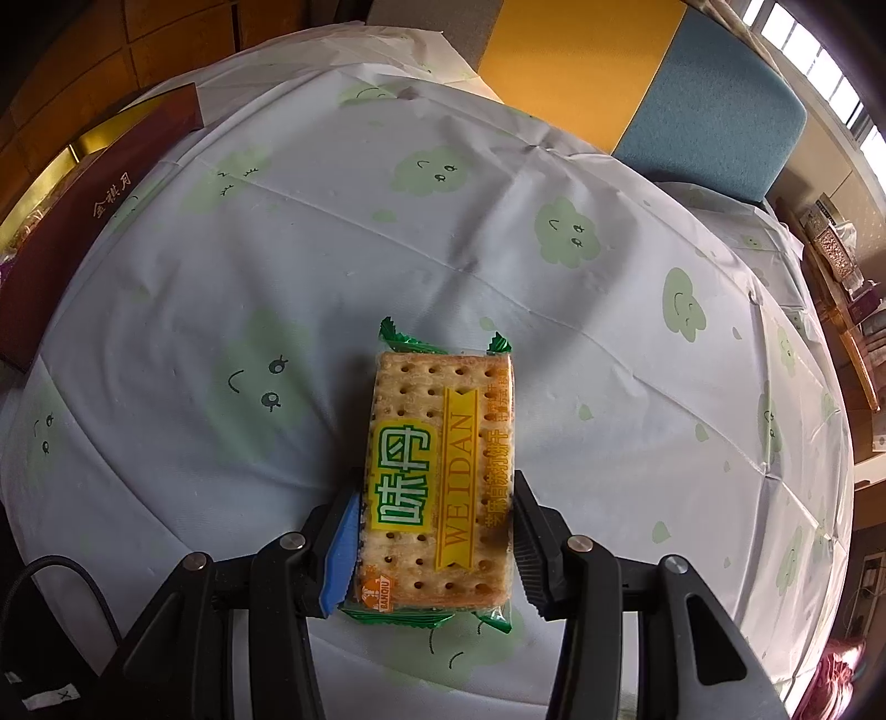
[request] What is the depth value of the cracker packet?
[reply] 9.3 cm
[request] How wide does the cracker packet measure?
[reply] 4.6 cm
